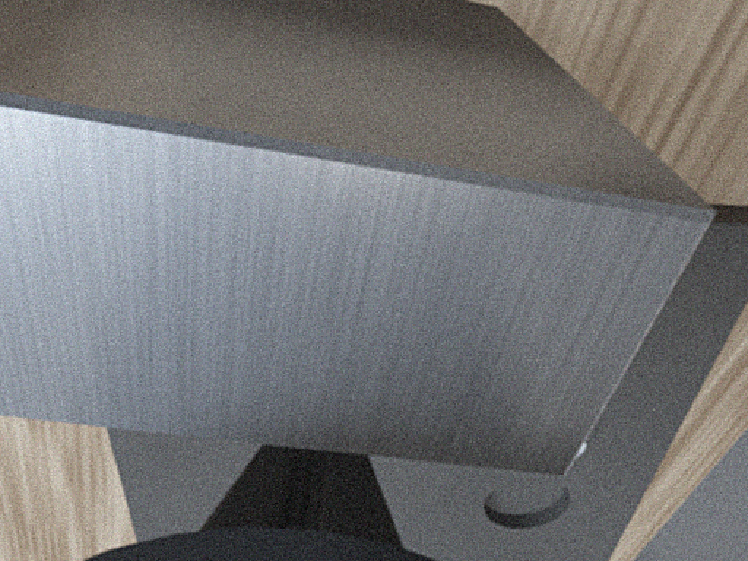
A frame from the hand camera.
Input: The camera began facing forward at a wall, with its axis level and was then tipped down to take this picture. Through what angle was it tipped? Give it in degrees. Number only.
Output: 56
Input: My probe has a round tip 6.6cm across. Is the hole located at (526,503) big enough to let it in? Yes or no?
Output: no
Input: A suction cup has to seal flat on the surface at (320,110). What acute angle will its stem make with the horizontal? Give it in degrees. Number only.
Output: 0
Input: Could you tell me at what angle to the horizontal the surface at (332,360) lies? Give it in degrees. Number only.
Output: 0
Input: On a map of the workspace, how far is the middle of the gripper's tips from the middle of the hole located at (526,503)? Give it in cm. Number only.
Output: 11.2
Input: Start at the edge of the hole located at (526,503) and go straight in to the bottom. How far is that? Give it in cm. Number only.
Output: 0.6
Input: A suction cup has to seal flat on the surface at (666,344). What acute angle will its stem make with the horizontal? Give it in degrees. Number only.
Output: 90
